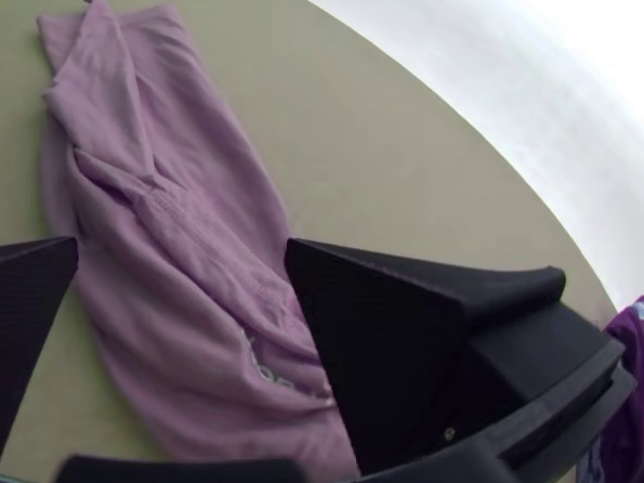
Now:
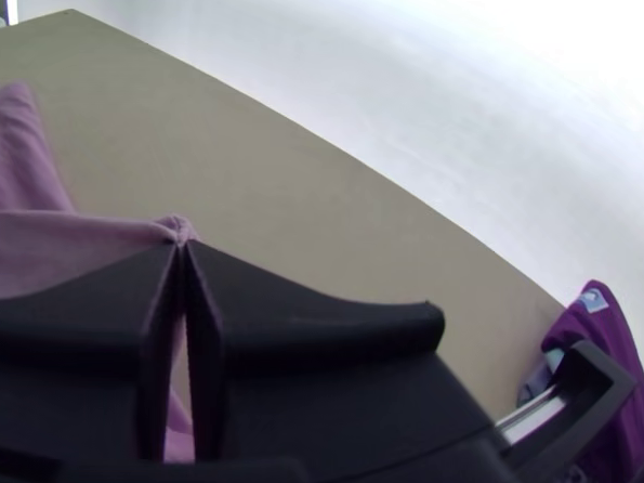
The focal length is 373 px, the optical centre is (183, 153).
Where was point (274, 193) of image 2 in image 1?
[408, 141]
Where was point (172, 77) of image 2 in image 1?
[311, 20]
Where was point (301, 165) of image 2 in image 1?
[428, 120]
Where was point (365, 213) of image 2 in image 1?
[478, 175]
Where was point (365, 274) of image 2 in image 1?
[477, 228]
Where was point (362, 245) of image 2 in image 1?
[475, 202]
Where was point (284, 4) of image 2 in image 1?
out of view
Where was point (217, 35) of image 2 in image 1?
out of view
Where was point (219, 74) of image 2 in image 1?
[350, 24]
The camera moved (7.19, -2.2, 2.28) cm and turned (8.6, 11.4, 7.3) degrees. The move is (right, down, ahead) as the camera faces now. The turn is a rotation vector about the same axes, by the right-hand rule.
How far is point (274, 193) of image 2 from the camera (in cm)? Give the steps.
Match in image 1: (408, 141)
Lens distortion: too large to triangulate
Depth by eye ≈ 34.0 cm
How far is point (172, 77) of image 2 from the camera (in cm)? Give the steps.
Match in image 1: (311, 20)
Lens distortion: too large to triangulate
Depth by eye ≈ 49.4 cm
